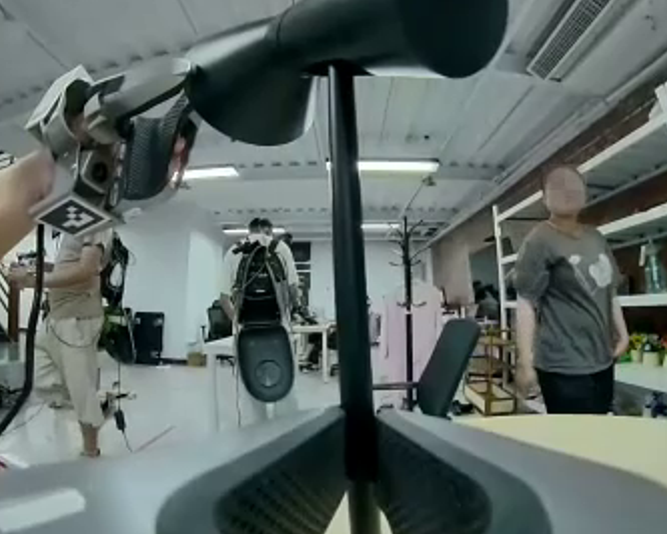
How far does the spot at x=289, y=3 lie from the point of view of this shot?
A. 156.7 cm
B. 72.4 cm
A.
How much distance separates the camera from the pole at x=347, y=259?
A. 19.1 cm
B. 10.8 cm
B.
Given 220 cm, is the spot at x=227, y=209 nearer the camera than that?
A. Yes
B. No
B.
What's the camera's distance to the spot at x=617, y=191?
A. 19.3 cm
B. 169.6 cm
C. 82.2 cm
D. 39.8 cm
B.
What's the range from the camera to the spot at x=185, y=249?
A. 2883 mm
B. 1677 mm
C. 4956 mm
C.
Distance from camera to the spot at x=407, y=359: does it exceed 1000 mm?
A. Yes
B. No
A.
